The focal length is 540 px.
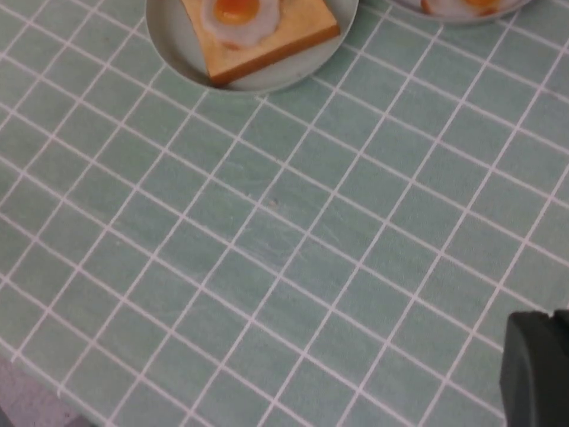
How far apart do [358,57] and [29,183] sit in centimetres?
30.3

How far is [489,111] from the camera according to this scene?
0.424 meters

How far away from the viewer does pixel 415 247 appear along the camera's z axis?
405mm

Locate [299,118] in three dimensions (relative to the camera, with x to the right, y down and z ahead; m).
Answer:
(0.012, -0.080, 0.455)

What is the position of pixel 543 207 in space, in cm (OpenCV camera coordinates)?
(19.6, -0.5, 39.4)

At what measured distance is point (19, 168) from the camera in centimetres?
49.2

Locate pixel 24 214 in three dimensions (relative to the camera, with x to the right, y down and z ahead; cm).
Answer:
(-21.8, 0.1, 47.8)

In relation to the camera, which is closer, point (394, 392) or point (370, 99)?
point (394, 392)

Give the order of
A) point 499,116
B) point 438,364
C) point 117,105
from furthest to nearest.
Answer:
1. point 117,105
2. point 499,116
3. point 438,364

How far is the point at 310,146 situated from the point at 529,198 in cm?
17.7

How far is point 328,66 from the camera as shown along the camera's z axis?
464 millimetres

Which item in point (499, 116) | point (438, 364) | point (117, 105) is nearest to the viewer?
point (438, 364)

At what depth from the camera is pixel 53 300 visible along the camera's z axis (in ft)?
1.475

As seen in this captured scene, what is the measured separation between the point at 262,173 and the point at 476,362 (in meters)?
0.221

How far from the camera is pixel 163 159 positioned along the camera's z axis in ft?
1.535

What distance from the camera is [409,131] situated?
17.02 inches

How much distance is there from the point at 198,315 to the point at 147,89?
0.208 metres

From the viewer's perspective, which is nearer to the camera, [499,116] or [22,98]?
[499,116]

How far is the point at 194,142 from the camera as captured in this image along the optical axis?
18.40 inches

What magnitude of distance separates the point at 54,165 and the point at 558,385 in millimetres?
474

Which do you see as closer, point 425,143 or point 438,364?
point 438,364

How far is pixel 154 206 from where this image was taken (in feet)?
1.498

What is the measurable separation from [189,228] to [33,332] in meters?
0.146
